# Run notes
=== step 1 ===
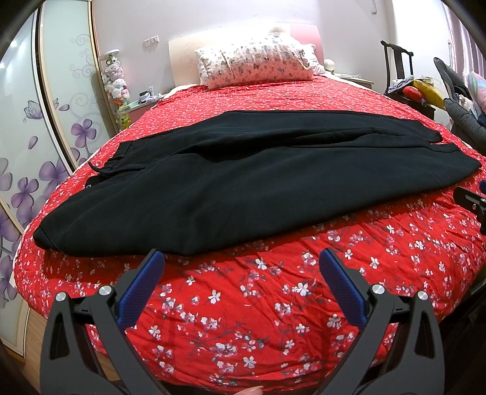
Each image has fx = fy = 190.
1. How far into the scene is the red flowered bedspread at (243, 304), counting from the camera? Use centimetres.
11.5 cm, roughly.
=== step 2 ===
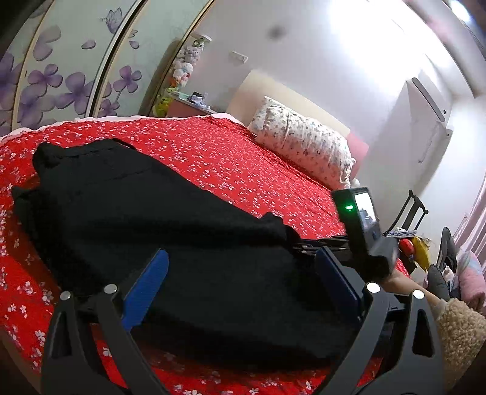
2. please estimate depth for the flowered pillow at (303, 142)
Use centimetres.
108.8 cm from the camera.
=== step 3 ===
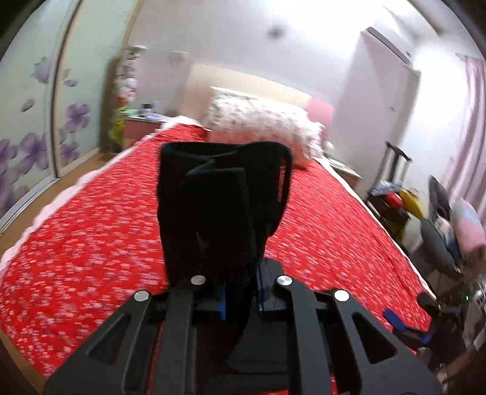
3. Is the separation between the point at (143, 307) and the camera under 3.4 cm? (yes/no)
no
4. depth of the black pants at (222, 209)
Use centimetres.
7.1 cm or so.
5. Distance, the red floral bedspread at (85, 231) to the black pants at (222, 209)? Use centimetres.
approx 45.0 cm
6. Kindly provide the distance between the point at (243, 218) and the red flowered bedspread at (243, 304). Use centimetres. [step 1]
Approximately 6.9 cm.
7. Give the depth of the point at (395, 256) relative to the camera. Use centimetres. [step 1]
About 11.3 cm from the camera.
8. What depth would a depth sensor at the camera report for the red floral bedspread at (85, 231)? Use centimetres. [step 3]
Its depth is about 32.1 cm.
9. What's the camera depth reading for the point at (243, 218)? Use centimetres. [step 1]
About 15.5 cm from the camera.
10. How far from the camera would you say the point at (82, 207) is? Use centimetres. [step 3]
The depth is 37.3 cm.
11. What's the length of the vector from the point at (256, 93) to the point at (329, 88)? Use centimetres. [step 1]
approx 40.5 cm
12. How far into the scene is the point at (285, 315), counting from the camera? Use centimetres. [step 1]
I'd estimate 10.5 cm.
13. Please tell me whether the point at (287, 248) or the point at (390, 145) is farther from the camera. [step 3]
It would be the point at (390, 145).
